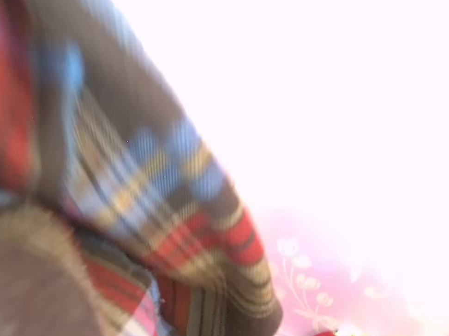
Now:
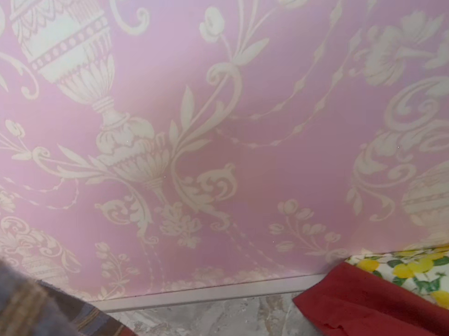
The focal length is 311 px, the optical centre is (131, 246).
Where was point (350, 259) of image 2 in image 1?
[337, 332]
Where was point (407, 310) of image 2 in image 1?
out of view
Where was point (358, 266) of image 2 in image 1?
out of view
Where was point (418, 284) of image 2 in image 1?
out of view
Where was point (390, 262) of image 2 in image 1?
out of view
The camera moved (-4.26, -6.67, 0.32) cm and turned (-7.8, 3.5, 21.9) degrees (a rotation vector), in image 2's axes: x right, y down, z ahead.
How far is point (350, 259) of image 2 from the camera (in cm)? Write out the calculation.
Match in image 1: (337, 332)
Lens distortion: small, but non-square pixels can throw off triangulation
Depth ≈ 40.5 cm
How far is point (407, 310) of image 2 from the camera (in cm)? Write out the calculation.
Match in image 1: out of view, so can't triangulate
Depth ≈ 31.8 cm
